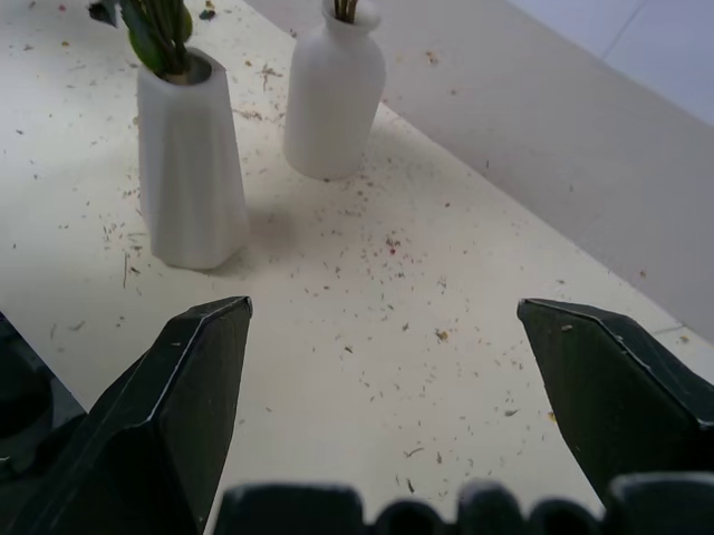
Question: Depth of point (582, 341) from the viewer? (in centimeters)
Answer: I'd estimate 8.0 centimeters.

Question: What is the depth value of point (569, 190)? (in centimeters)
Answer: Maybe 49.7 centimeters.

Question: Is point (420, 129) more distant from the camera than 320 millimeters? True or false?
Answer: True

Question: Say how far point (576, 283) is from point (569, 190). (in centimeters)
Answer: About 13.0 centimeters.

